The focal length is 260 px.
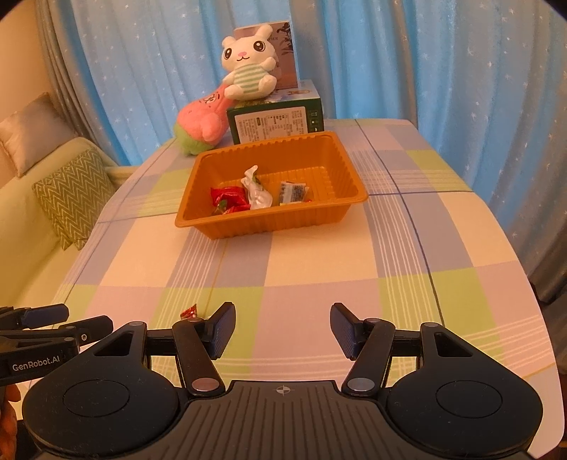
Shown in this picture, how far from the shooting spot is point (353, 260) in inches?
13.73

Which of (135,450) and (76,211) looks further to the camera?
(76,211)

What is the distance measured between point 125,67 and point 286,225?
116.8 centimetres

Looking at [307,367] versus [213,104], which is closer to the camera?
[307,367]

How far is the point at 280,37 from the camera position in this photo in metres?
0.49

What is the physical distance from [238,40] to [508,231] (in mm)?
1227

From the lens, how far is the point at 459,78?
559mm

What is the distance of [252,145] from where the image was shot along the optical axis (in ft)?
1.58

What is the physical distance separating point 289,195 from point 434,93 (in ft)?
2.14

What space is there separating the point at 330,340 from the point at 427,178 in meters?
0.38

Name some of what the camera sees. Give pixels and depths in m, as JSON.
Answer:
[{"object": "green box", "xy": [276, 120], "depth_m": 0.523}]

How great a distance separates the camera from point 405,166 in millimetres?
495

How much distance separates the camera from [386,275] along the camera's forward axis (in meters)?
0.32

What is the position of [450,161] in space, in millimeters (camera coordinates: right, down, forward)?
(594, -296, 772)

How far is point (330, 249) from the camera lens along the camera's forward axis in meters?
0.37

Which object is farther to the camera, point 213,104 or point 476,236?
point 213,104

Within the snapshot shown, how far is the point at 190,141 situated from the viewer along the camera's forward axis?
608 mm

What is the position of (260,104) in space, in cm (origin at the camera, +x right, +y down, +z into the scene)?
(-4.7, -29.5, 50.0)
